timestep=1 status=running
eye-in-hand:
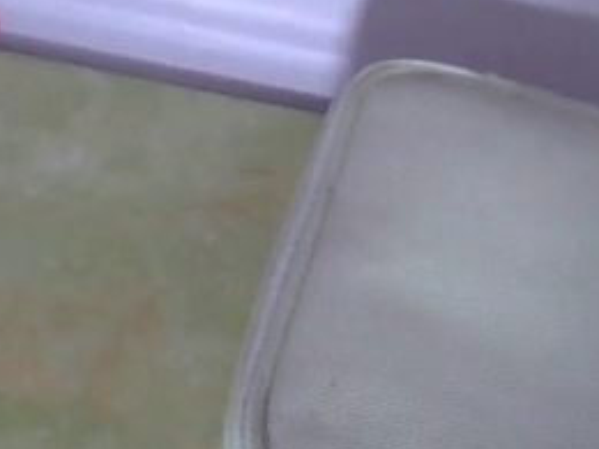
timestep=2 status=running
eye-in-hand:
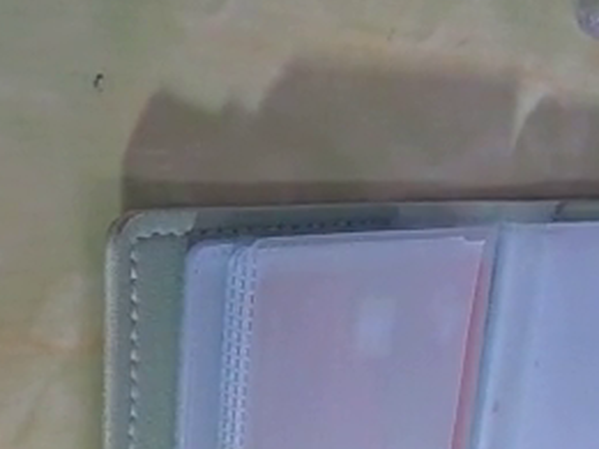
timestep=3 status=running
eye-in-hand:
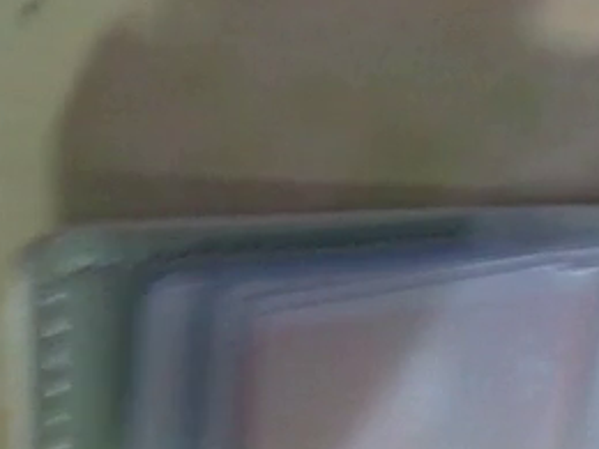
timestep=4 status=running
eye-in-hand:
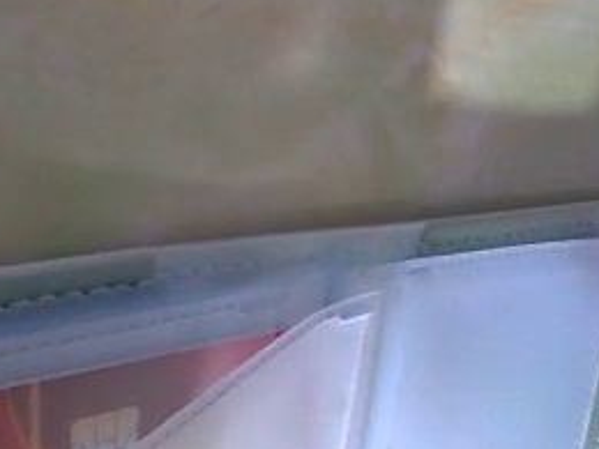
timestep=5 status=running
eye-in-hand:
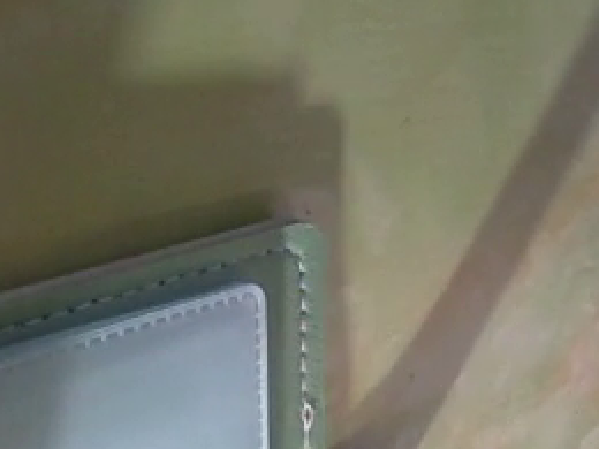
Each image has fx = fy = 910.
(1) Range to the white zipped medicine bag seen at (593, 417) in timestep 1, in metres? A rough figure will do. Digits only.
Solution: 0.24
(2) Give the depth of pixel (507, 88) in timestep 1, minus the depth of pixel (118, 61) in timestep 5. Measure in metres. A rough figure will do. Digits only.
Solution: 0.26
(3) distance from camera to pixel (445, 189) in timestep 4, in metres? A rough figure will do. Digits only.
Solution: 0.13
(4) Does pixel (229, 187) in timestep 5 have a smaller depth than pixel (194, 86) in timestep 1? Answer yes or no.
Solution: Yes
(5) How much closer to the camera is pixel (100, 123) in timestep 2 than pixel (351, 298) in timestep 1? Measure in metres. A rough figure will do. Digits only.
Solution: 0.13
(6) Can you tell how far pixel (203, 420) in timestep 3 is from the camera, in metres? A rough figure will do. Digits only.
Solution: 0.09
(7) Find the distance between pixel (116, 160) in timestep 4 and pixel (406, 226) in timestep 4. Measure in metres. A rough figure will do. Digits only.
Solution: 0.05
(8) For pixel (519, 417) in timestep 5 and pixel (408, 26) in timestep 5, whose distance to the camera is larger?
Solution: pixel (519, 417) in timestep 5
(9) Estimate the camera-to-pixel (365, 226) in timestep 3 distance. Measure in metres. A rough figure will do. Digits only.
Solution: 0.11
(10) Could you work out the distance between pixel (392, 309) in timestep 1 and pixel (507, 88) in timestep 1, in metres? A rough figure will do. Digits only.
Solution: 0.13
